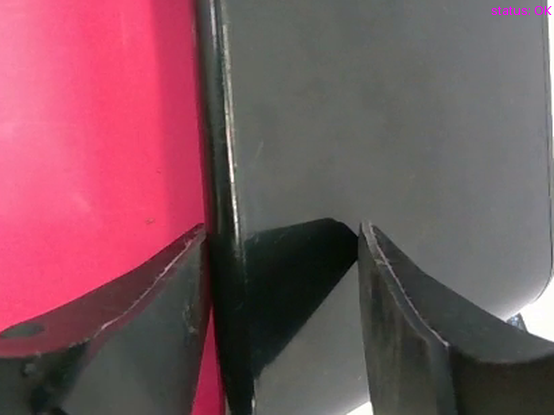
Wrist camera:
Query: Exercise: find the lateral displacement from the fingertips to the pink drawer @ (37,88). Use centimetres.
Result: 7.5 centimetres left
